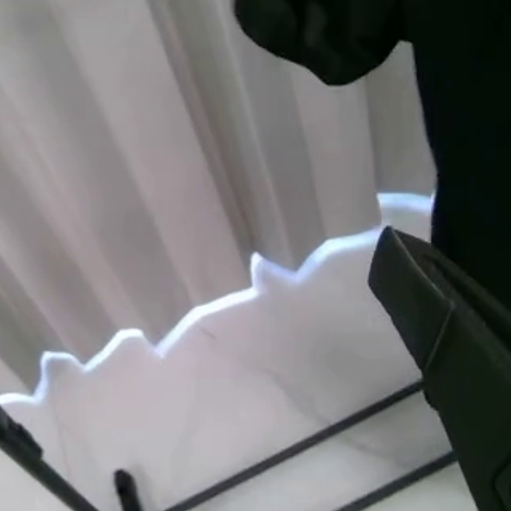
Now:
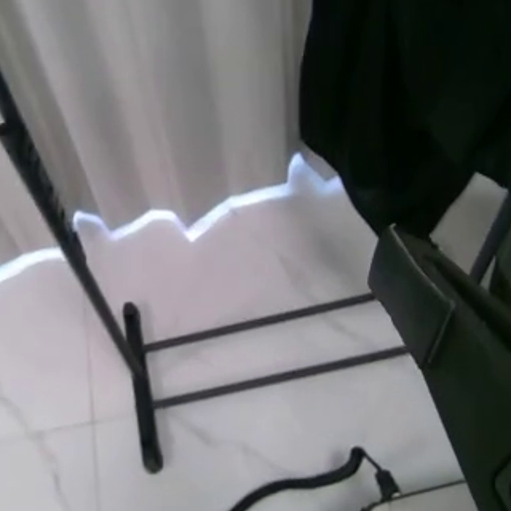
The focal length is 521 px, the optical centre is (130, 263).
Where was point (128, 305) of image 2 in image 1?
[119, 473]
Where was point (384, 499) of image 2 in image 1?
out of view
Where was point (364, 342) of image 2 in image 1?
[398, 461]
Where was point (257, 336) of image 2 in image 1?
[274, 480]
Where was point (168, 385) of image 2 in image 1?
out of view
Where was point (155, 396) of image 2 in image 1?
out of view
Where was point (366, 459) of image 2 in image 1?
out of view
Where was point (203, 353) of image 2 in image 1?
out of view
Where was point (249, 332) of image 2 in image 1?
[264, 478]
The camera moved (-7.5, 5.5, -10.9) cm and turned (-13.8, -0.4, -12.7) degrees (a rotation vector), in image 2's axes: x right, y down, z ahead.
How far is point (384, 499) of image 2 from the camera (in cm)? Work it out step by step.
In image 1: out of view, so can't triangulate
Depth ≈ 91.3 cm
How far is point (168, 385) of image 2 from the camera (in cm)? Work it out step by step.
In image 1: out of view, so can't triangulate
Depth ≈ 112.2 cm
